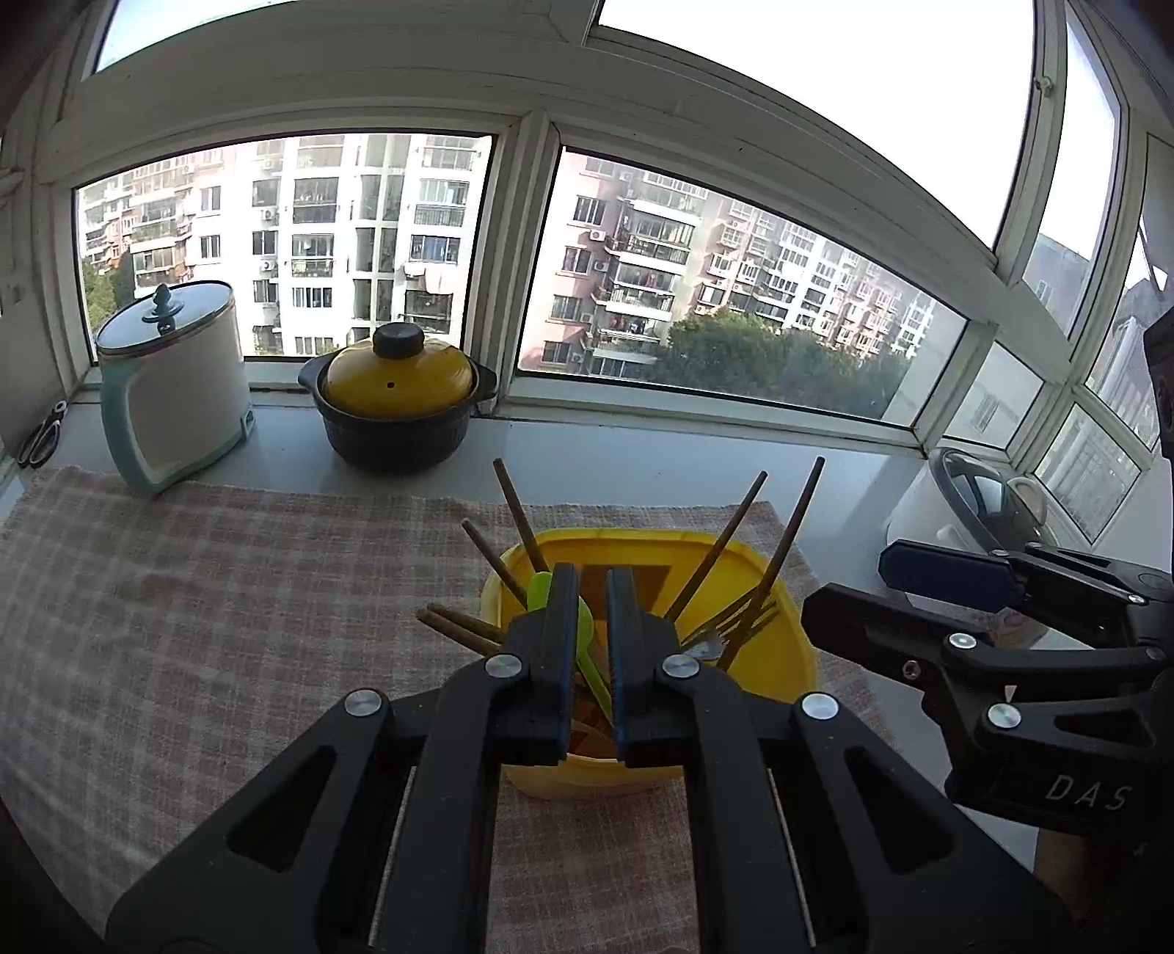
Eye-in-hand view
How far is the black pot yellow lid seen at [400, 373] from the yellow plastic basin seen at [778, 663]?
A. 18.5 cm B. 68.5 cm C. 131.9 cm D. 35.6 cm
D

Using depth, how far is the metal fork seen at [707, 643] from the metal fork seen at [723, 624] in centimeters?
1.4 cm

